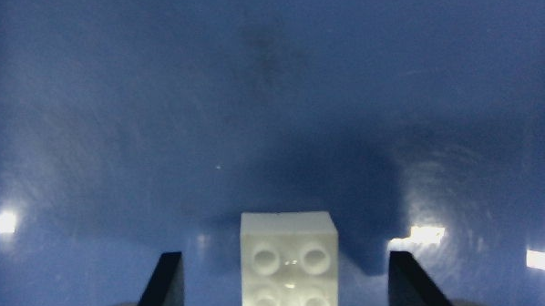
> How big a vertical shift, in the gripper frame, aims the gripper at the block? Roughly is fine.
14 millimetres up
